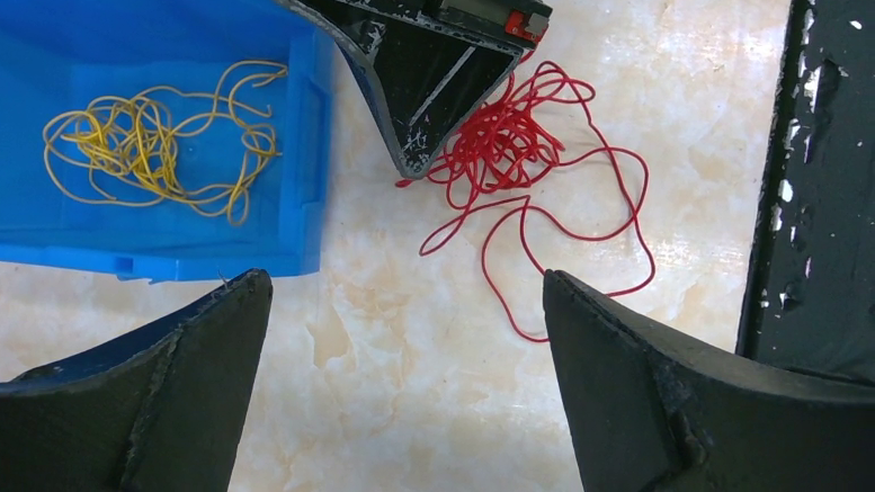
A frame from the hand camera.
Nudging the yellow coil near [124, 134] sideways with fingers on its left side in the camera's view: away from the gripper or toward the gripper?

Toward the gripper.

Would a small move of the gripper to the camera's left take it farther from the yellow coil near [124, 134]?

No.

